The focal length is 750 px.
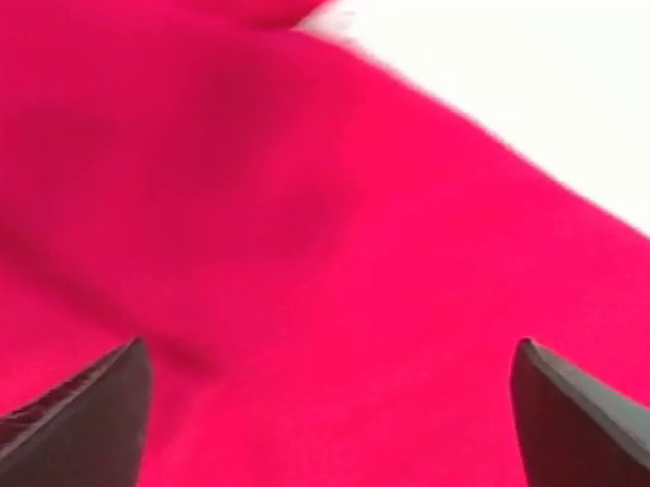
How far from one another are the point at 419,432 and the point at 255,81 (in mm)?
115

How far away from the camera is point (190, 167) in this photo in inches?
7.46

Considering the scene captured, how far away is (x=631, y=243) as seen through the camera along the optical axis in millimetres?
257

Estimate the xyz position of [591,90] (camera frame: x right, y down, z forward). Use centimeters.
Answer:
(8.7, -5.0, 24.3)

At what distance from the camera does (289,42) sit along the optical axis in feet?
0.645

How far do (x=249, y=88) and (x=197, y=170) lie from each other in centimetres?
2.5

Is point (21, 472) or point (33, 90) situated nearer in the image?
point (21, 472)

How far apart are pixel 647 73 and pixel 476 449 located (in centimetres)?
13.9

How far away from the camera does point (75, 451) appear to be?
0.107 metres

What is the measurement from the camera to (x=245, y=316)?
0.656 ft

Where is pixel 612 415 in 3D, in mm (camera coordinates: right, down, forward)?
(40, 24, 102)

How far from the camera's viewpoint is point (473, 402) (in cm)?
23.5

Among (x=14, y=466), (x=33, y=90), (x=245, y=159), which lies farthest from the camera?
(x=245, y=159)

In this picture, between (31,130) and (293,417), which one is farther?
(293,417)

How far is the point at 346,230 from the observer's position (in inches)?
8.25

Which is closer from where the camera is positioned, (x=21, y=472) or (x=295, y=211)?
(x=21, y=472)

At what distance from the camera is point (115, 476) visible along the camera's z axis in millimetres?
127

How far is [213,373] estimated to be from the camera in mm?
198

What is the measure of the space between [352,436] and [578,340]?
0.287ft

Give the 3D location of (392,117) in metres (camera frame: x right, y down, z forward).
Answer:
(0.019, -0.036, 0.212)

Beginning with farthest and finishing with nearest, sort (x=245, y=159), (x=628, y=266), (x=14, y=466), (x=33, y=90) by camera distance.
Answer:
(x=628, y=266), (x=245, y=159), (x=33, y=90), (x=14, y=466)

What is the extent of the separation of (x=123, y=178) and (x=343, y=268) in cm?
6.5
